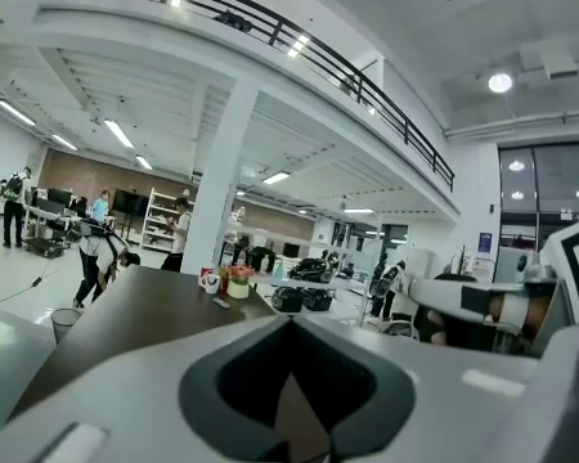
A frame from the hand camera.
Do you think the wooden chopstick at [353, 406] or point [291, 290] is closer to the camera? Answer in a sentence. I can't see the wooden chopstick here.
